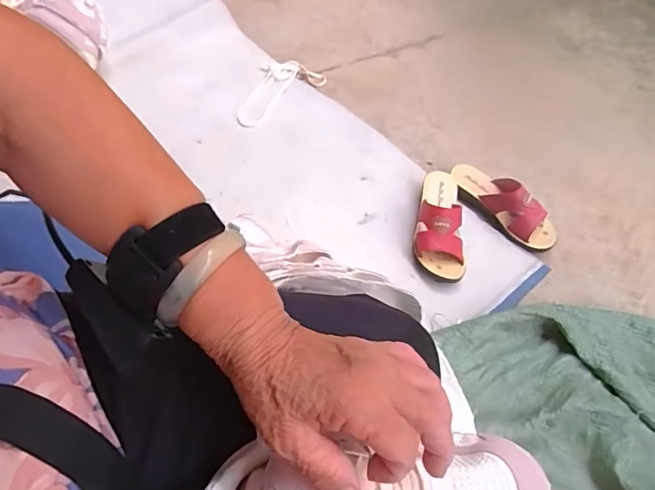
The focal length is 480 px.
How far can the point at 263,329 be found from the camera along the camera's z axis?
0.26 metres

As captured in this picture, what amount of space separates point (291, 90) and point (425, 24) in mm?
464

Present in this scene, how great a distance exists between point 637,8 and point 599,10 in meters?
0.11

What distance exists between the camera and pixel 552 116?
112.0 cm

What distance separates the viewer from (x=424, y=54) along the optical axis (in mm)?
1190

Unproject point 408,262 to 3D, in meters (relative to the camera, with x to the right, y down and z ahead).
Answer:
(0.145, 0.032, 0.869)

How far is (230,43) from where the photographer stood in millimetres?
1194

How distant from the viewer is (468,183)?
93.9 cm

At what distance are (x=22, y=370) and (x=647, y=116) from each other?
1336mm

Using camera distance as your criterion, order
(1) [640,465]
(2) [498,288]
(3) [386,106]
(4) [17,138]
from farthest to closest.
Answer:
1. (3) [386,106]
2. (2) [498,288]
3. (1) [640,465]
4. (4) [17,138]

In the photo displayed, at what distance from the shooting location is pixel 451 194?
92.2 centimetres

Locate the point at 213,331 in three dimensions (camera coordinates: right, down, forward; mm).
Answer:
(-61, 46, 260)

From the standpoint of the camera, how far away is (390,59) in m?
1.18

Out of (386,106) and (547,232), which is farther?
(386,106)

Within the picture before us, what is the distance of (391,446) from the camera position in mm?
241

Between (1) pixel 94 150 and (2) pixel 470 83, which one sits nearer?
(1) pixel 94 150

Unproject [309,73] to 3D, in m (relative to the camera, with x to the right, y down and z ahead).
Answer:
(-0.044, -0.406, 1.146)

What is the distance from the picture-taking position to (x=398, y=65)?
117.2cm

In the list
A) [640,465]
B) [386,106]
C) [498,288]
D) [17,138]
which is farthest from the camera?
[386,106]

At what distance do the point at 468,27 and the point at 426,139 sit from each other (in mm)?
513

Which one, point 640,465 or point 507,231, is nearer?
point 640,465

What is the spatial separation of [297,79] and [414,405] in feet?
3.26

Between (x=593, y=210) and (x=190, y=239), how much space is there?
901 mm
